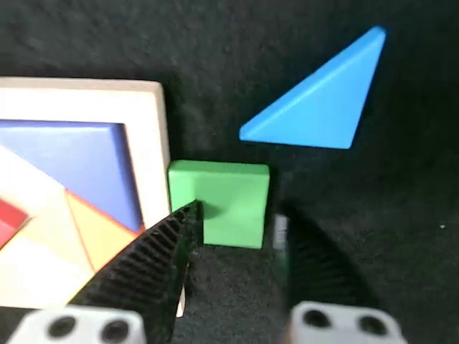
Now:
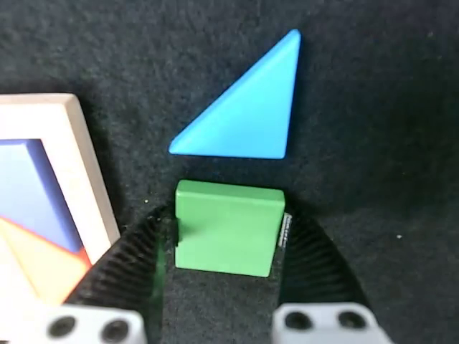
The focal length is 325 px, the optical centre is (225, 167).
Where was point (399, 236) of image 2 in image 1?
[442, 226]
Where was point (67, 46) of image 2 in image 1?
[153, 34]
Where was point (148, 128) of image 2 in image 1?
[219, 115]
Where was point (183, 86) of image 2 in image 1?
[259, 76]
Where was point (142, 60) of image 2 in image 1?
[223, 50]
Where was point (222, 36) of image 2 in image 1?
[305, 30]
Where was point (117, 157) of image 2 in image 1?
[184, 141]
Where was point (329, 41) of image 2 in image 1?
[407, 37]
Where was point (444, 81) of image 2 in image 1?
out of view
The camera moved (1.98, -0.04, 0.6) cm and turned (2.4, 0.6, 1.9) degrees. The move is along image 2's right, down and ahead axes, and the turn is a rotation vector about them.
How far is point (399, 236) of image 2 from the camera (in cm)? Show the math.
Match in image 1: (442, 226)
Lens distortion: small
Corrected for the turn = (442, 226) rotated by (-2.4, -0.6, -1.9) degrees = (441, 233)
Shift in x = 441 - 399 = 42 px
Pixels from centre = 441 - 225 = 216 px
Depth = (focal length * move right - pixels from centre * move ahead) / shift = (325 * 1.98 - 216 * 0.6) / 42 = (643.5 - 129.6) / 42 = 513.9 / 42 = 12.2 cm
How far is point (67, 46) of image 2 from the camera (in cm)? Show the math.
Match in image 1: (153, 34)
Lens distortion: small
Corrected for the turn = (153, 34) rotated by (-2.4, -0.6, -1.9) degrees = (147, 52)
Shift in x = 147 - 67 = 80 px
Pixels from centre = 147 - 225 = -78 px
Depth = (focal length * move right - pixels from centre * move ahead) / shift = (325 * 1.98 - (-78) * 0.6) / 80 = (643.5 - (-46.8)) / 80 = 690.3 / 80 = 8.6 cm
